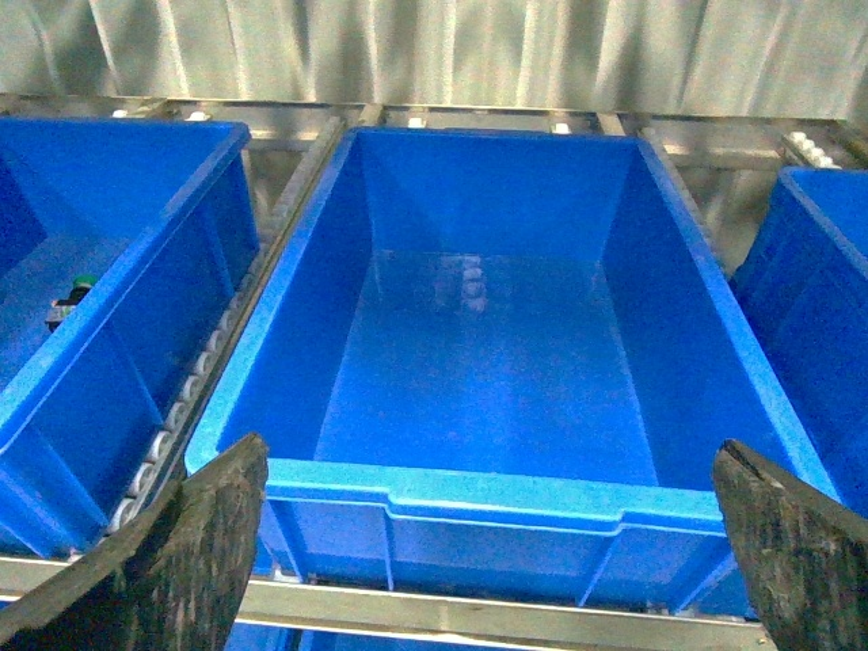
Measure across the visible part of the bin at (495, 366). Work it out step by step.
Actual span: about 35.4 cm
Edge pixels: (238, 342), (779, 385)
Span in the image = sqrt((779 - 238)^2 + (385 - 342)^2) = 543 px
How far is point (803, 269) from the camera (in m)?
0.495
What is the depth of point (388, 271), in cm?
72.7
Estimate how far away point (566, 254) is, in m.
0.743
